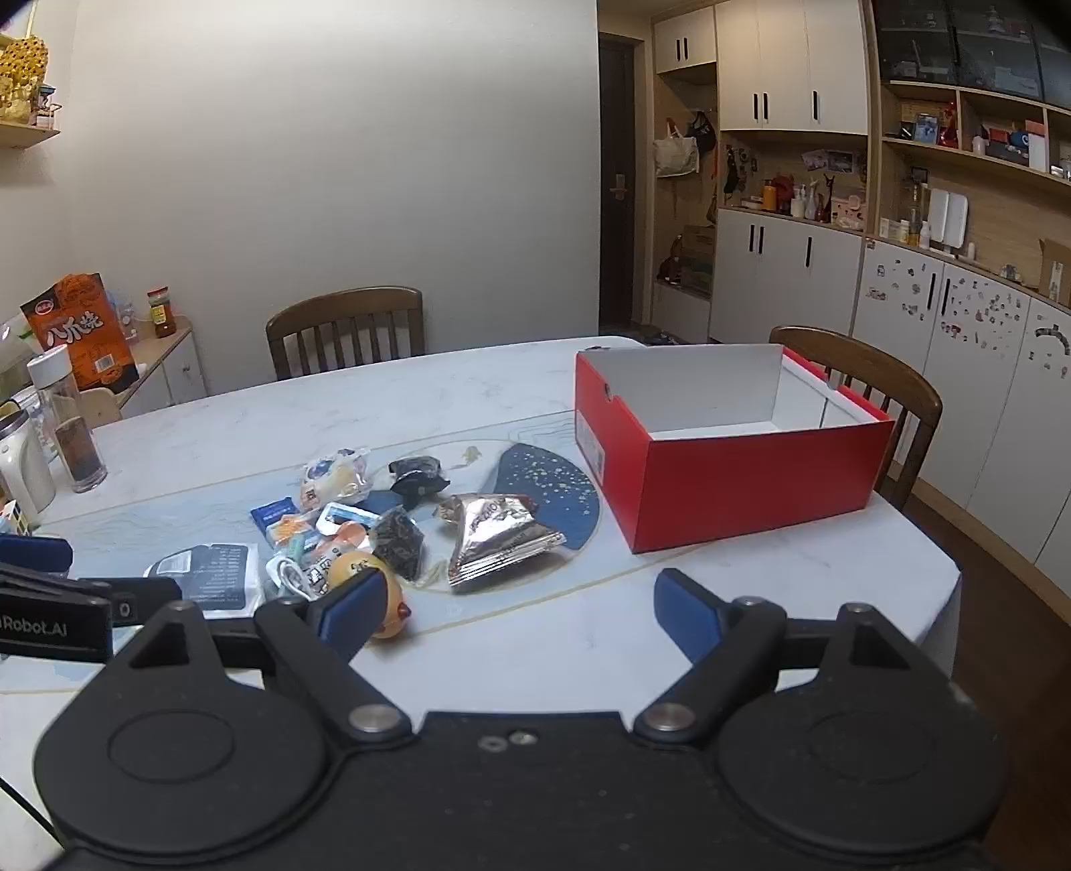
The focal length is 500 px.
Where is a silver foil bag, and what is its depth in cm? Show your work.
Position in the image: (500, 533)
Edges: (478, 494), (509, 565)
Size in the image = √((509 - 478)² + (565 - 494)²) = 77 px
True size ≈ 6.2 cm
Depth = focal length · true size / size in the image = 500 · 6.2 / 77 = 40.3 cm
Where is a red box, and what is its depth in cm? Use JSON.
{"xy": [701, 443], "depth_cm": 36.1}
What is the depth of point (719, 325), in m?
2.699
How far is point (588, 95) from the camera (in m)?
1.250
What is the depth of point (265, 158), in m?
1.033
